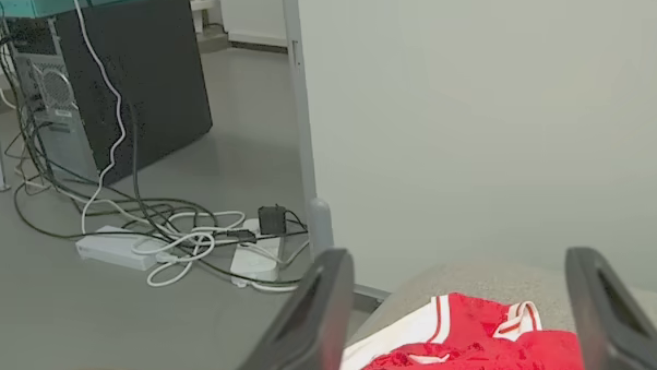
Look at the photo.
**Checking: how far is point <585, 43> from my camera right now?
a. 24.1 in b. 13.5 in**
a

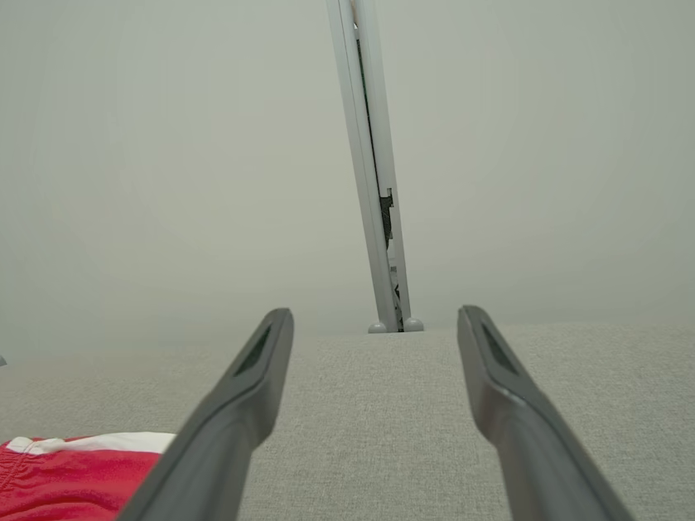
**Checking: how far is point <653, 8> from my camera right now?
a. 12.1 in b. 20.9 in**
b

